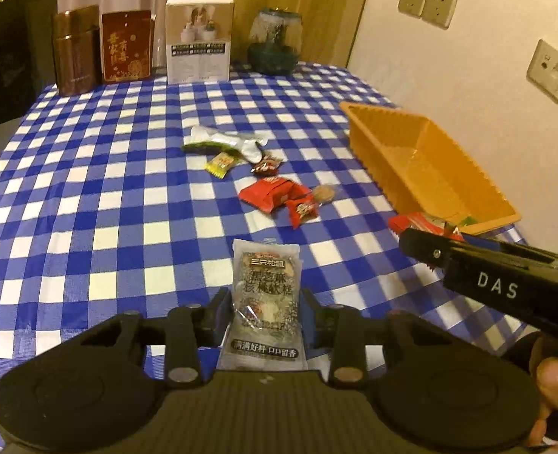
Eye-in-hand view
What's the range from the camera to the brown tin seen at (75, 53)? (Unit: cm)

37.4 centimeters

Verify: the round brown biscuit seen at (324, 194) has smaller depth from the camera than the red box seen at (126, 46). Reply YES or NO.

YES

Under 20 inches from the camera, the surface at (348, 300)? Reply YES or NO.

YES

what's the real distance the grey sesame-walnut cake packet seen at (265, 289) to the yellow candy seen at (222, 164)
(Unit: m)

0.236 meters

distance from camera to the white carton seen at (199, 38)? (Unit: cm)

45.3 centimeters

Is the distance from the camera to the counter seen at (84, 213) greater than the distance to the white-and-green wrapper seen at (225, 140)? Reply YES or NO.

NO

